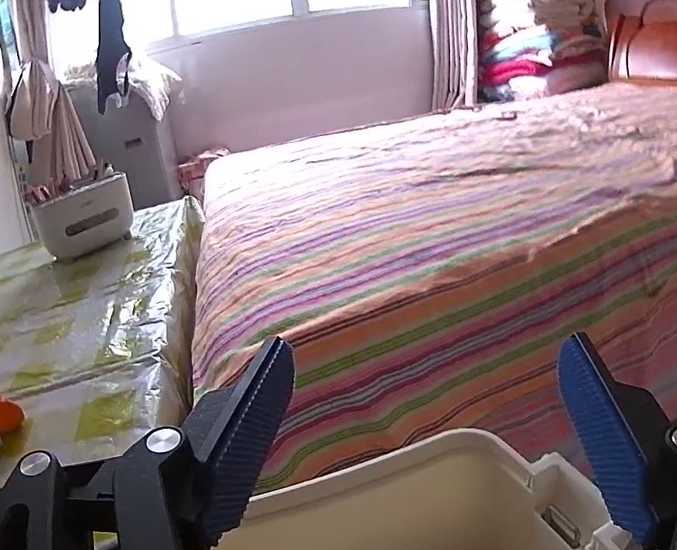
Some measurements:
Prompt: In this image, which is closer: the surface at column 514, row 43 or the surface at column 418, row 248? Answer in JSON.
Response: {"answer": "surface at column 418, row 248"}

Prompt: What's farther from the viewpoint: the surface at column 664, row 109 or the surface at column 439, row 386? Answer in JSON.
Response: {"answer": "surface at column 664, row 109"}

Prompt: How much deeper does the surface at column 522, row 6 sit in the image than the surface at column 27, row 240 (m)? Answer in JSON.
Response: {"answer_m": 0.61}

